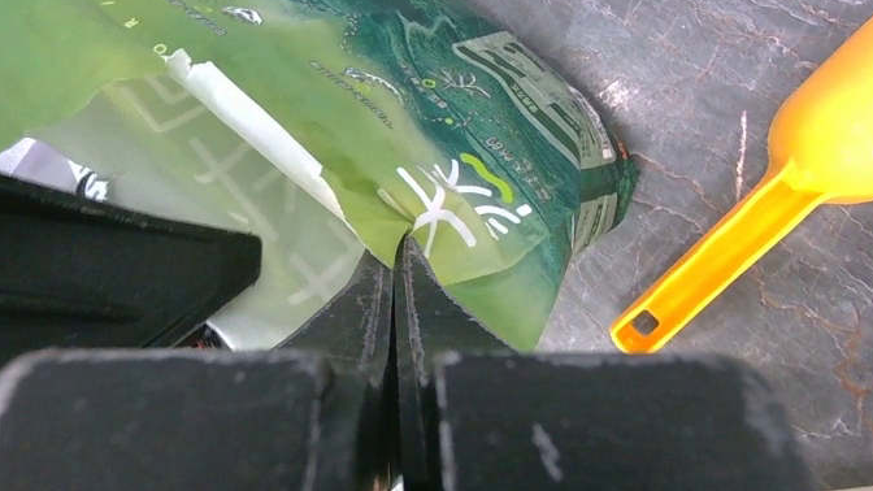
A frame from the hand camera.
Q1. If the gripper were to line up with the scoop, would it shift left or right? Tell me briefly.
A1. In this image, the scoop sits on the gripper's right.

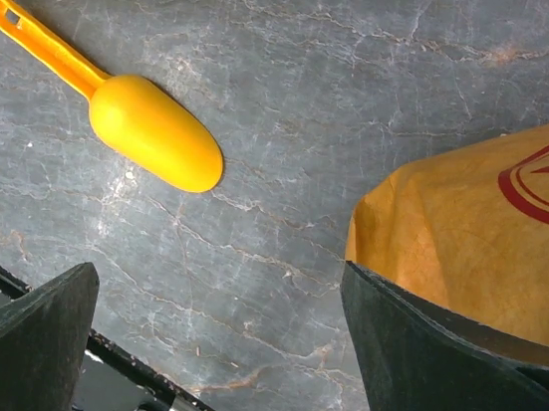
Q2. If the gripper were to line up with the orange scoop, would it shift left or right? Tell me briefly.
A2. In this image, the orange scoop sits on the gripper's left.

